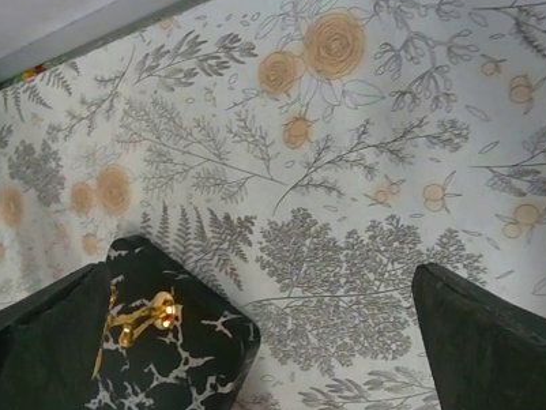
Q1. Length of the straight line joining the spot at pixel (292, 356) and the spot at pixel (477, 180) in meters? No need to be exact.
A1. About 0.16 m

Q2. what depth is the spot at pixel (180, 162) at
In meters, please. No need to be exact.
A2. About 0.39 m

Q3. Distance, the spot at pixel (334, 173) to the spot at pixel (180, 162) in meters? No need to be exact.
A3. About 0.12 m

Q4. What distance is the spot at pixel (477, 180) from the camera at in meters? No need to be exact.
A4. About 0.28 m

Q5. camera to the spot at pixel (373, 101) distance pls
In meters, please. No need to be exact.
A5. About 0.31 m

